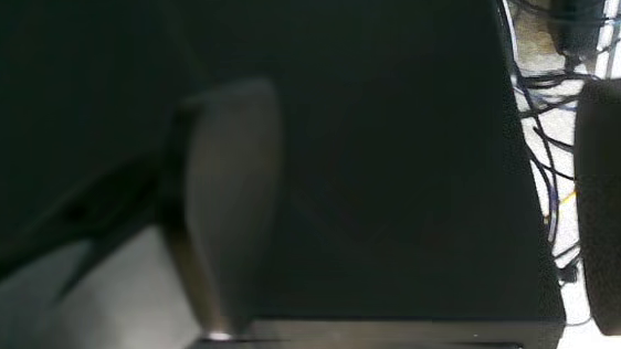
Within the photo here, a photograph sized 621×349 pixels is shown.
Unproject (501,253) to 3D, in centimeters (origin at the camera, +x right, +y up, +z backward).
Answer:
(8.2, -3.4, -25.0)

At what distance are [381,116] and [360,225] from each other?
8.5 cm

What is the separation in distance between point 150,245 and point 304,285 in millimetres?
169

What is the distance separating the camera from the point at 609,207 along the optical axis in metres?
0.087

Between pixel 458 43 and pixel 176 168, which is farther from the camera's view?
pixel 458 43

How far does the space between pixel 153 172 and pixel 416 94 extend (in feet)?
0.895

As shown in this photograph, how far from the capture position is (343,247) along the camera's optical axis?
26.5 centimetres

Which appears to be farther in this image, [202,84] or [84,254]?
[202,84]

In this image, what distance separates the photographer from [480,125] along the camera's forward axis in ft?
1.045

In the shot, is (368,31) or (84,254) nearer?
(84,254)

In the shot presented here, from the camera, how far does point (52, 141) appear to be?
34.8 cm

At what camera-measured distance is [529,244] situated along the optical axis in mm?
250

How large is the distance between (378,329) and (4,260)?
18.2cm

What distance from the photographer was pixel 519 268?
0.795ft

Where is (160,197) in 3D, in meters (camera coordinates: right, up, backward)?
(-0.020, -0.003, -0.089)

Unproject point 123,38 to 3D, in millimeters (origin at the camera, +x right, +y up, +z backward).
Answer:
(-118, 90, -424)

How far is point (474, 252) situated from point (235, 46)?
224mm

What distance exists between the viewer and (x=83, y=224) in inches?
3.26

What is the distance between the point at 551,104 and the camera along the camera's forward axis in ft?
2.155

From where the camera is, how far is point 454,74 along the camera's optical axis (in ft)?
1.179

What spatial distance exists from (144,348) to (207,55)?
12.84 inches
